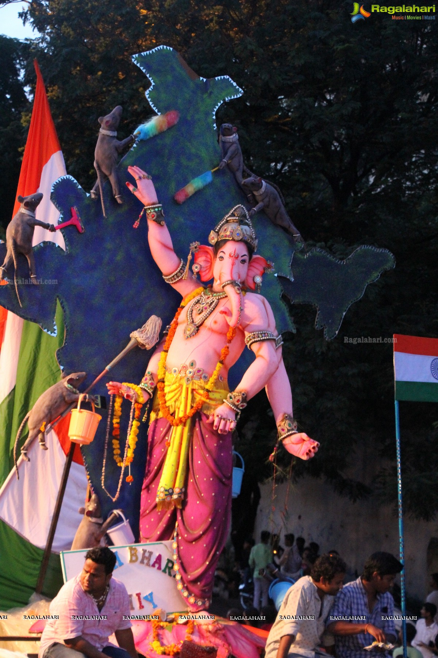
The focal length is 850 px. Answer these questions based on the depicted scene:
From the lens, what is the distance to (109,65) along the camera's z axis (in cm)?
1159

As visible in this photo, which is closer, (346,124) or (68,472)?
(68,472)

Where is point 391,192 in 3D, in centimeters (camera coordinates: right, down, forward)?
(243, -193, 1198)

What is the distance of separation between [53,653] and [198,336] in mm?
2524

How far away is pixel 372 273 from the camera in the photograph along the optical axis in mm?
7102

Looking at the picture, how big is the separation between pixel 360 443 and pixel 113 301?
23.6 feet

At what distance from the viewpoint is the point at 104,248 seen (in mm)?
6336

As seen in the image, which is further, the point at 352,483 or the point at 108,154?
the point at 352,483

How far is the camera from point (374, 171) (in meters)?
13.1

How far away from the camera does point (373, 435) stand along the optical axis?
12.2 meters

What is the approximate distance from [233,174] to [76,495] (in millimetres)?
3706

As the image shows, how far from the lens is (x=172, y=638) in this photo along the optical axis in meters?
5.55

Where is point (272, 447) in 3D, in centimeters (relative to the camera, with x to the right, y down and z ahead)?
(70, 155, 1116)

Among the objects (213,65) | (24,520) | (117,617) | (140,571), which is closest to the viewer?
(117,617)

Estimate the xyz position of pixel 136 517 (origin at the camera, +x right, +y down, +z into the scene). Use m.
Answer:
(-0.61, 1.40, 6.34)

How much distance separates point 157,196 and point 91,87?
567 centimetres

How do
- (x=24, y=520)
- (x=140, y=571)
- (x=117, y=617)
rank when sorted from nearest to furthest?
(x=117, y=617)
(x=140, y=571)
(x=24, y=520)

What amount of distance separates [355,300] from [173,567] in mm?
2660

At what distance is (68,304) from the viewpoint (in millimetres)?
6145

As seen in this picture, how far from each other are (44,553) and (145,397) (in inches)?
65.6

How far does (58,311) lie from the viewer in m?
7.95

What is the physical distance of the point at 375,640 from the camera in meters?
4.70

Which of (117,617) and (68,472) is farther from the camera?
(68,472)
